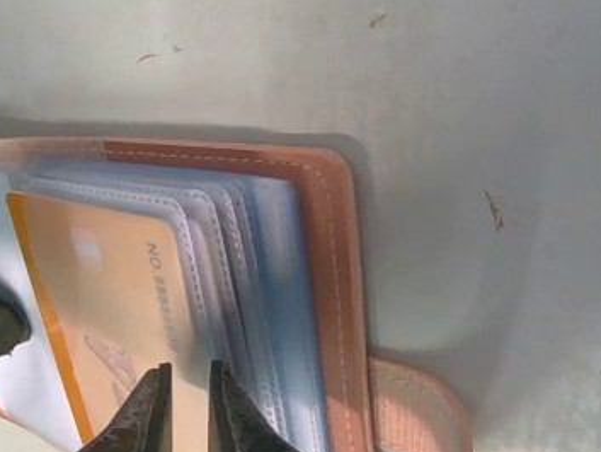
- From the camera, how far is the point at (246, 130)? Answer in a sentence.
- It's roughly 13.6 cm from the lens.
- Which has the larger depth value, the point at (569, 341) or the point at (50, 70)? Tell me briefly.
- The point at (50, 70), I'd say.
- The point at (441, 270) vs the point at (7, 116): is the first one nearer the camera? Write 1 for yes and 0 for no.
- 1
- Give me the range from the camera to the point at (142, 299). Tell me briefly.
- Depth: 15.4 cm.
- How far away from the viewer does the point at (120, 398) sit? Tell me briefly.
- 17.9 cm from the camera.
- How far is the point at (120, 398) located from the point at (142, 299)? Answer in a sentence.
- My estimate is 3.9 cm.
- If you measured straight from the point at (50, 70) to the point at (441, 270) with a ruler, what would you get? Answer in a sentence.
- It's about 9.4 cm.
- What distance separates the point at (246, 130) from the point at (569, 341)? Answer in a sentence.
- They're about 6.5 cm apart.
